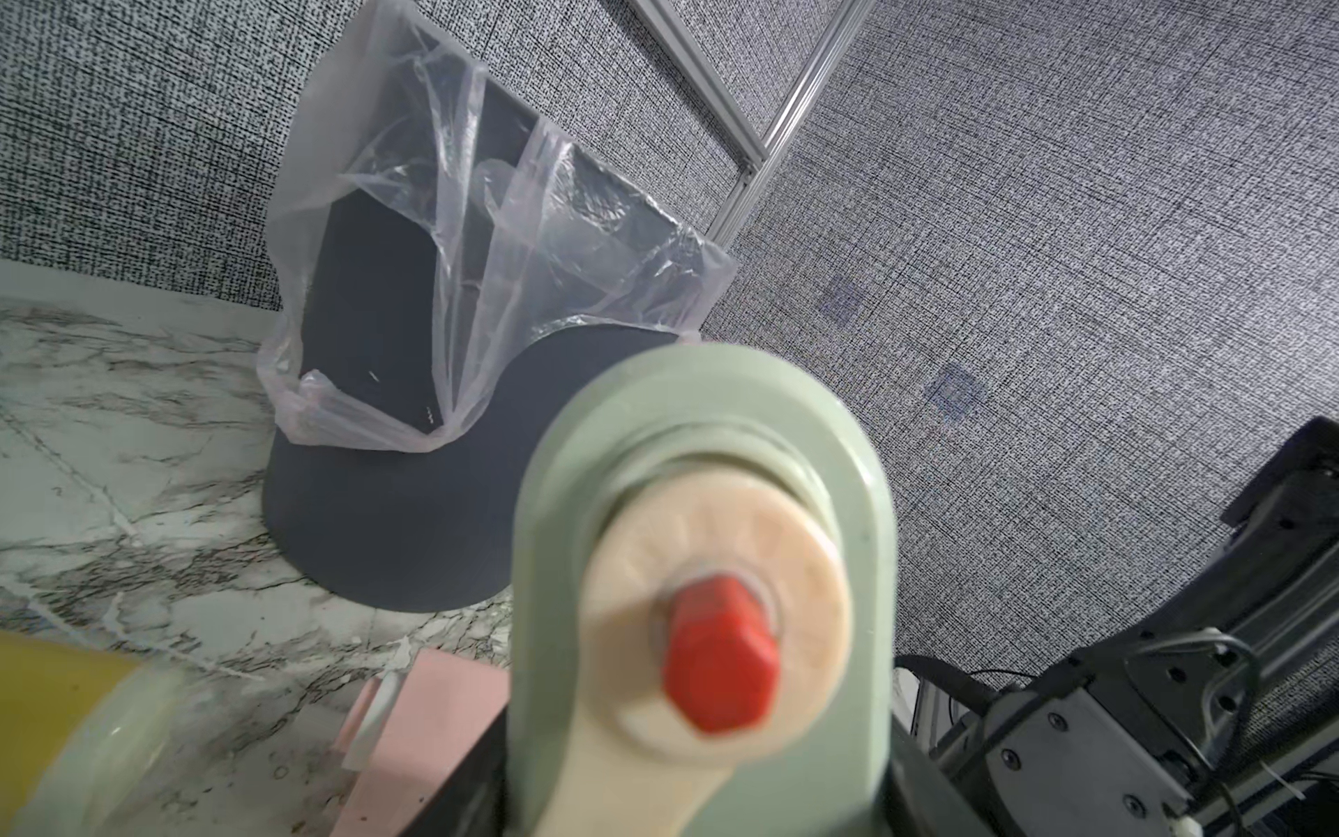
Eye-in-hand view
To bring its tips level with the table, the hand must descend 205 mm.
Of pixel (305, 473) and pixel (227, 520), pixel (305, 473) is higher.
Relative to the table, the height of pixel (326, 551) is 26 mm.
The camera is 274 mm above the table.
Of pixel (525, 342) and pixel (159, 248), pixel (159, 248) is lower.
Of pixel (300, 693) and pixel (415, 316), pixel (415, 316) is higher.
